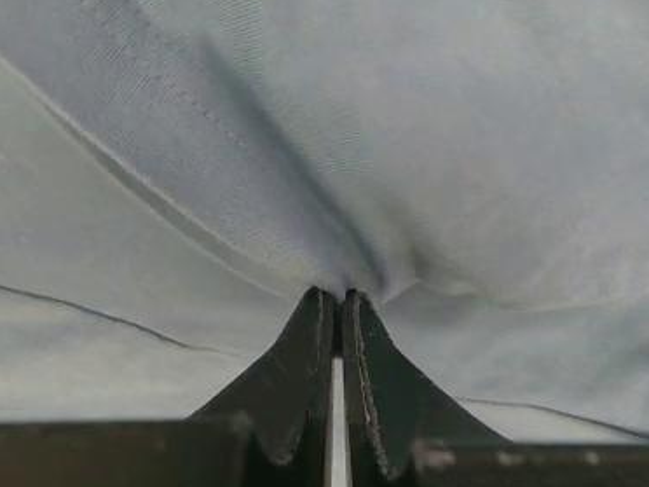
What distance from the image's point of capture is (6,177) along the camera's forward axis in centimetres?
18.1

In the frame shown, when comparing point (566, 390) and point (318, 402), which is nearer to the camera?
point (318, 402)

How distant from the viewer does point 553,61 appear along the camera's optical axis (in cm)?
14.2

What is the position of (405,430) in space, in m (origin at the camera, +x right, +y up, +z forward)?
(0.009, -0.021, 0.077)

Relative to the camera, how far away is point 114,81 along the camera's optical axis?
0.482ft

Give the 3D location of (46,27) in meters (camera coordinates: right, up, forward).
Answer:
(-0.058, 0.045, 0.142)

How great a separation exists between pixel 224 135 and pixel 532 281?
86 mm

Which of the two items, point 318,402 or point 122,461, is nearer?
point 122,461

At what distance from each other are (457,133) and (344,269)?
42 mm

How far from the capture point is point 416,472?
0.034 metres

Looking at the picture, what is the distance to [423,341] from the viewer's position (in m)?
0.201

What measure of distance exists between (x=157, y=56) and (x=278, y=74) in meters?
0.026

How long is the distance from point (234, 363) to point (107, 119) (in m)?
0.091

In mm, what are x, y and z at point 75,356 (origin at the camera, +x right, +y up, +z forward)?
(-78, -36, 219)

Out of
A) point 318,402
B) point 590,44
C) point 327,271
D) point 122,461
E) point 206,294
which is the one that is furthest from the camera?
point 206,294

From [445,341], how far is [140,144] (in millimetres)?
103

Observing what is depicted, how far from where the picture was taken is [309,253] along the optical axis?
0.163 m

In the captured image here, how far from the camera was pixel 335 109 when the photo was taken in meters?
0.149

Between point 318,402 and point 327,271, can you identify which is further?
point 327,271

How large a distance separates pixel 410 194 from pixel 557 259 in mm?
42

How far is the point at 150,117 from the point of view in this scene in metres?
0.150

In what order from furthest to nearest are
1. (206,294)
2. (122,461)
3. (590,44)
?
(206,294), (590,44), (122,461)

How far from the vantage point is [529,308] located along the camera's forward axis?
0.184 metres
